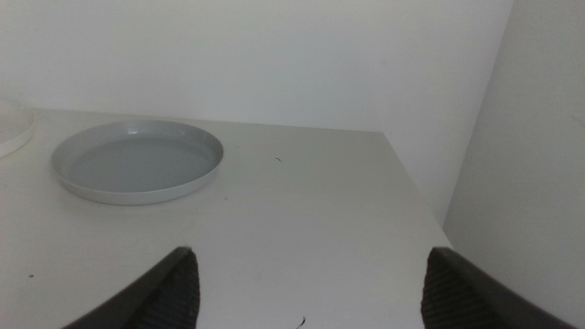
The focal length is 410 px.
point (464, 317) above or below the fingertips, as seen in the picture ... below
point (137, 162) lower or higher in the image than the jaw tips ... higher
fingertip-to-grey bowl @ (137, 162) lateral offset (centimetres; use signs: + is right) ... -19
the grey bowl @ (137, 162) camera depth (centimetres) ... 50
